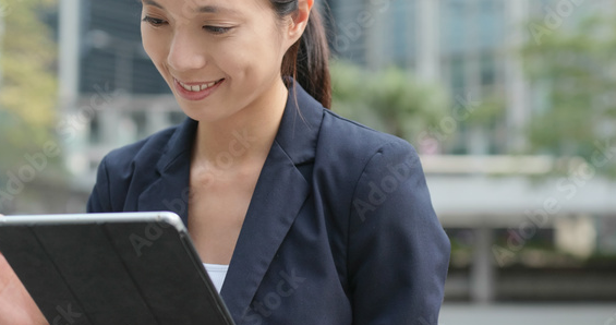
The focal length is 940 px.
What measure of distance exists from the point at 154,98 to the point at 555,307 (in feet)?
76.2

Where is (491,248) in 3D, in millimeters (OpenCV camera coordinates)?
(4557, 2122, 23595)

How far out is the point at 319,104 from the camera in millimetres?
1706

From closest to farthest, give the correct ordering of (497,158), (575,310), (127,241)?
1. (127,241)
2. (575,310)
3. (497,158)

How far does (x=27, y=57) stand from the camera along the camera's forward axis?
27482 mm

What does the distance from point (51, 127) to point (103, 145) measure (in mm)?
7421

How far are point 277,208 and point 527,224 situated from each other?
75.6ft

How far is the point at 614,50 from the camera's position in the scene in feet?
60.8

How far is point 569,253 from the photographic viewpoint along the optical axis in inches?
974

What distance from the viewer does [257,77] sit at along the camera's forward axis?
146 centimetres

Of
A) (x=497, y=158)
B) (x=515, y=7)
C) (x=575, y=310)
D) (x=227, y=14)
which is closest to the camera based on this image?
(x=227, y=14)

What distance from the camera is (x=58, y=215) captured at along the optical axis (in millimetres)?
1173

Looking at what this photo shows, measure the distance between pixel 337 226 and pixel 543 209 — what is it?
72.4 feet

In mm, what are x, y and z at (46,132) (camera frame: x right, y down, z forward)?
(-7974, -914, 28479)

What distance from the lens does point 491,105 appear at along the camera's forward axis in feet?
71.7

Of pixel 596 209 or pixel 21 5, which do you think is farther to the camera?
pixel 21 5

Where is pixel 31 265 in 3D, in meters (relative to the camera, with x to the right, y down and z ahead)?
(-0.37, 0.14, 1.26)

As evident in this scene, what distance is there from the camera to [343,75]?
83.2 ft

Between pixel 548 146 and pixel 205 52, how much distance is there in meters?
19.0

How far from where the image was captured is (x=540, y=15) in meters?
22.6

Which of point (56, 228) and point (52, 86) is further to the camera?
point (52, 86)

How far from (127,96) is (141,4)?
137 ft

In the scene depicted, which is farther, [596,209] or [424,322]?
[596,209]
